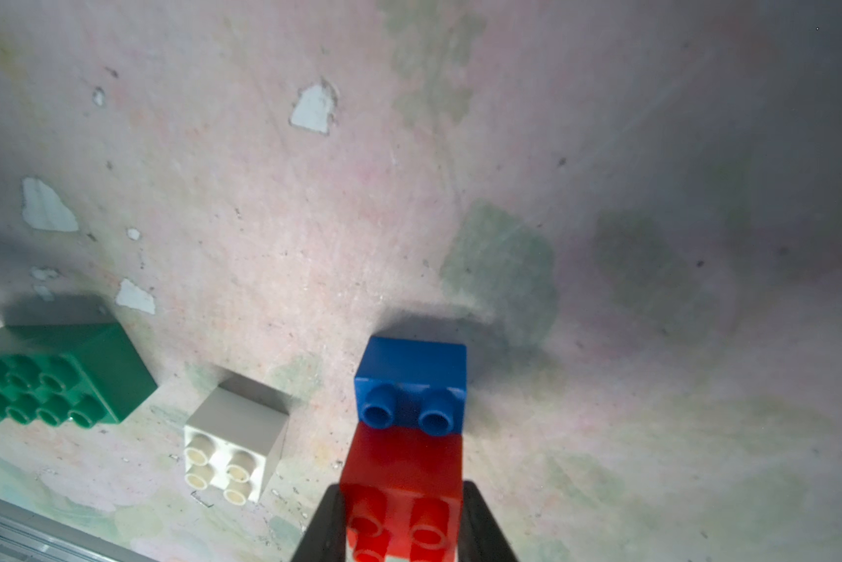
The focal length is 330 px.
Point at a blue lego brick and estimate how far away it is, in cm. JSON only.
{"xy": [410, 380], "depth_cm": 9.1}
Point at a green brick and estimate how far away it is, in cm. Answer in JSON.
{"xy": [46, 372], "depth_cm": 11.5}
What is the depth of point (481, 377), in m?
0.110
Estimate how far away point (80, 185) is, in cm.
10.4
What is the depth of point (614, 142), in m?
0.074
